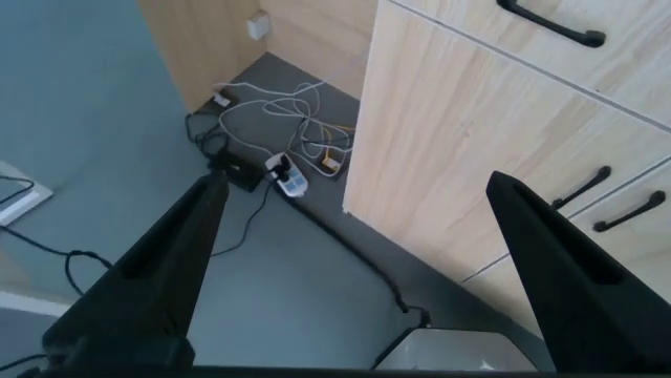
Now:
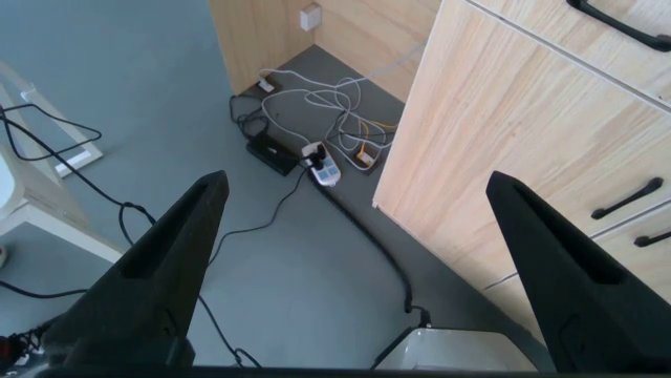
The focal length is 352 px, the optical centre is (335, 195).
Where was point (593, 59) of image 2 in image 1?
[531, 57]
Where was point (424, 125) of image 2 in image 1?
[380, 131]
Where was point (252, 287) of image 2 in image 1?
[229, 311]
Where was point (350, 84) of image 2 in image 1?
[308, 90]
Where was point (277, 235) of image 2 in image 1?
[250, 254]
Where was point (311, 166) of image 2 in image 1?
[277, 178]
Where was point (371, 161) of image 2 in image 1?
[337, 166]
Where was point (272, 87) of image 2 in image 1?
[228, 101]
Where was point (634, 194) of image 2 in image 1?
[587, 184]
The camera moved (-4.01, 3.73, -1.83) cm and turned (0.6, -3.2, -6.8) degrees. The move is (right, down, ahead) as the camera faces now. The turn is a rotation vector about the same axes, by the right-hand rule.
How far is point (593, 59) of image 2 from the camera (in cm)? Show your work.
Same point in image 1: (531, 57)
Lens distortion: small
Corrected for the turn = (531, 57) rotated by (-0.6, 3.2, 6.8) degrees = (572, 83)
Disparity in y = 83 - 59 = 24 px
Pixels from centre = 83 - 195 = -112 px
Depth = (focal length * move down - pixels from centre * move ahead) / disparity = (352 * 3.73 - (-112) * (-1.83)) / 24 = (1312.96 - 204.96) / 24 = 1108 / 24 = 46.2 cm
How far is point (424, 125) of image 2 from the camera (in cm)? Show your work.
Same point in image 1: (380, 131)
Lens distortion: small
Corrected for the turn = (380, 131) rotated by (-0.6, 3.2, 6.8) degrees = (407, 141)
Disparity in x = 407 - 424 = -17 px
Pixels from centre = 407 - 335 = 72 px
Depth = (focal length * move right - pixels from centre * move ahead) / disparity = (352 * (-4.01) - 72 * (-1.83)) / (-17) = (-1411.52 - (-131.76)) / (-17) = -1279.76 / (-17) = 75.3 cm
